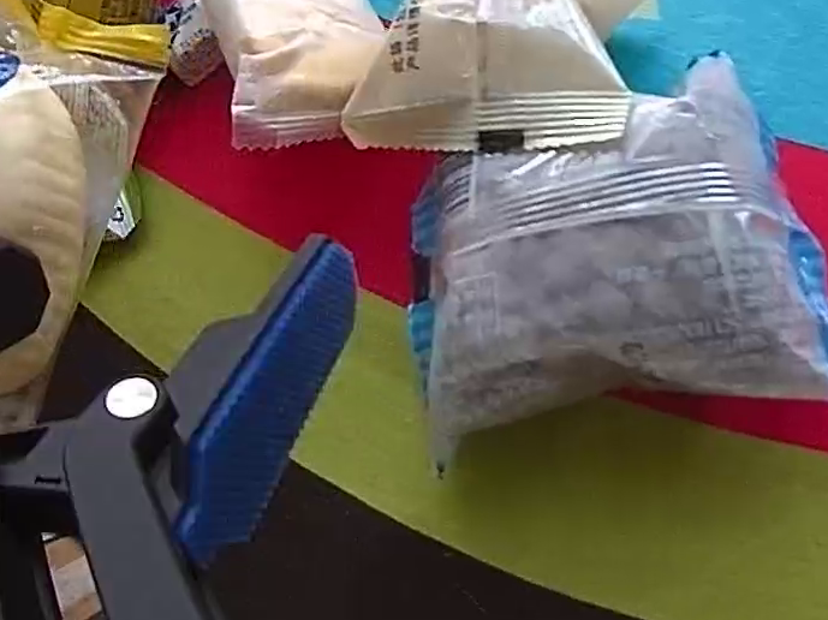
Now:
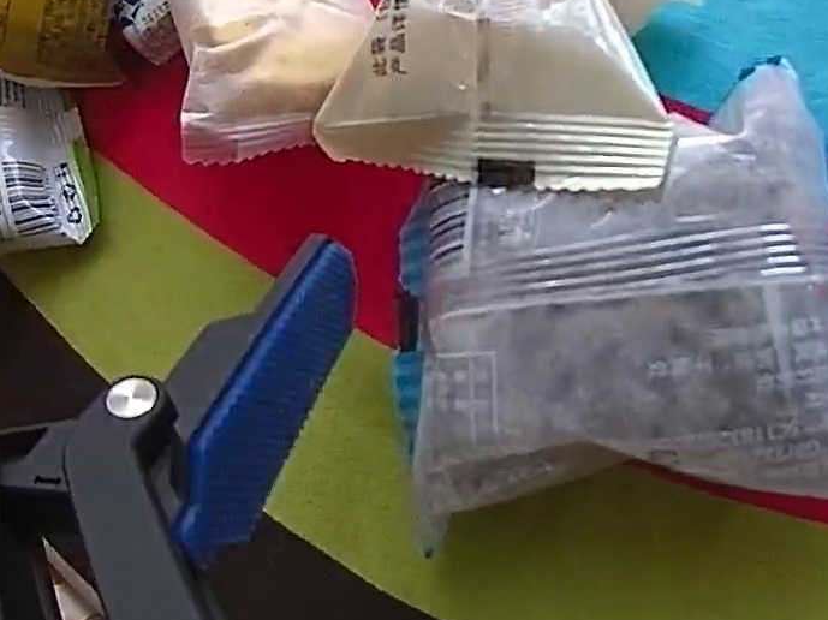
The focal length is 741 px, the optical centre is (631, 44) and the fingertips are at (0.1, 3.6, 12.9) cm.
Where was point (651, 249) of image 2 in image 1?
[617, 183]
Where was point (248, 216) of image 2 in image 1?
[279, 204]
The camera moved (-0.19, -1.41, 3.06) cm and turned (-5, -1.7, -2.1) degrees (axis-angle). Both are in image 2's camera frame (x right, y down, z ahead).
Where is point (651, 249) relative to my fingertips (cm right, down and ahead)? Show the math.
In image 1: (617, 183)
Lens distortion: small
Corrected for the turn = (617, 183) rotated by (5, 1.7, 2.1) degrees = (635, 117)
Shift in y = 117 - 249 = -132 px
Pixels from centre = 117 - 44 = 73 px
Depth = (focal length · move down - pixels from centre · move ahead) / shift = (741 · (-1.41) - 73 · 3.06) / (-132) = (-1044.81 - 223.38) / (-132) = -1268.19 / (-132) = 9.6 cm
Right of the camera = (x - centre x) · depth / focal length = (651 - 631) · 9.6 / 741 = 0.3 cm
Down from the camera = (y - centre y) · depth / focal length = (249 - 44) · 9.6 / 741 = 2.7 cm
From the fingertips = (right, down, depth) - fingertips = (0.3, 2.7, 9.6) - (0.1, 3.6, 12.9) = (0.2, -0.9, -3.3) cm
Would closing now pinch that exact spot? maybe
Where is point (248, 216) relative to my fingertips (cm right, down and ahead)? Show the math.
In image 1: (279, 204)
Lens distortion: large, but it mostly cancels out here
Corrected for the turn = (279, 204) rotated by (5, 1.7, 2.1) degrees = (306, 124)
Shift in y = 124 - 216 = -92 px
Pixels from centre = 124 - 44 = 80 px
Depth = (focal length · move down - pixels from centre · move ahead) / shift = (741 · (-1.41) - 80 · 3.06) / (-92) = (-1044.81 - 244.8) / (-92) = -1289.61 / (-92) = 14.0 cm
Right of the camera ≈ -8.2 cm
Down from the camera ≈ 3.6 cm
From the fingertips = (right, down, depth) - fingertips = (-8.2, 3.6, 14.0) - (0.1, 3.6, 12.9) = (-8.3, 0.0, 1.1) cm
Would closing now pinch that exact spot? no
